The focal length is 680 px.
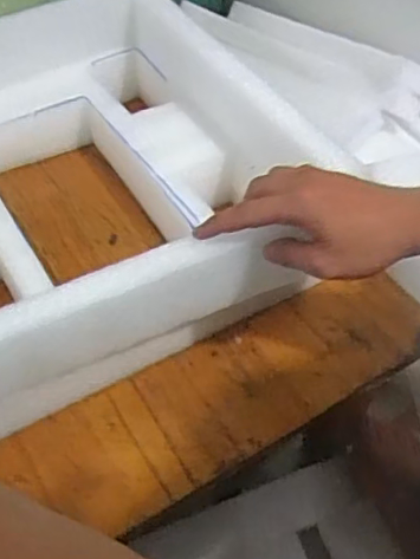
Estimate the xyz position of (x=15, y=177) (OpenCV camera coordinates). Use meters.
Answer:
(-0.232, -0.122, 0.789)

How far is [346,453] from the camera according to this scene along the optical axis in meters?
0.82

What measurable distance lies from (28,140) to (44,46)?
109mm

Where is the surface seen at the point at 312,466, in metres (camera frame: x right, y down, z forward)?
(0.119, 0.220, 0.815)

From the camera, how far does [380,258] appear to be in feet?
1.60

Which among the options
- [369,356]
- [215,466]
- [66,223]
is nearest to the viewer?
[215,466]

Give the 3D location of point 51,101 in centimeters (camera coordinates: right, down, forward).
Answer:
(-18.2, -20.6, 76.1)

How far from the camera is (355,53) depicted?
2.897 feet

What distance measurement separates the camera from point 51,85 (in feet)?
2.54

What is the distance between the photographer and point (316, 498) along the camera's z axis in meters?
0.80

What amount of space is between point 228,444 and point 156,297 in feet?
0.51

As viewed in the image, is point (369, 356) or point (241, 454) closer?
point (241, 454)

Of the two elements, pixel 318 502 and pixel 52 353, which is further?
pixel 318 502

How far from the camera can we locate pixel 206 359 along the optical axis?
0.66 meters

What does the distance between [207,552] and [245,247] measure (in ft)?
1.33

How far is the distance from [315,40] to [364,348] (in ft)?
1.52

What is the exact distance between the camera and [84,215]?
0.76 meters

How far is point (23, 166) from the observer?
31.31 inches

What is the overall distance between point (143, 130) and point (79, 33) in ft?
0.50

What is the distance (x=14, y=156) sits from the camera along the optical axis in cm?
78.3

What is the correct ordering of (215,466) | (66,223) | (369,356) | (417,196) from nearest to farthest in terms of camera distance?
1. (417,196)
2. (215,466)
3. (369,356)
4. (66,223)

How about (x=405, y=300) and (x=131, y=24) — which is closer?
(x=405, y=300)

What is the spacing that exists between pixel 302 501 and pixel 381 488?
0.09 metres
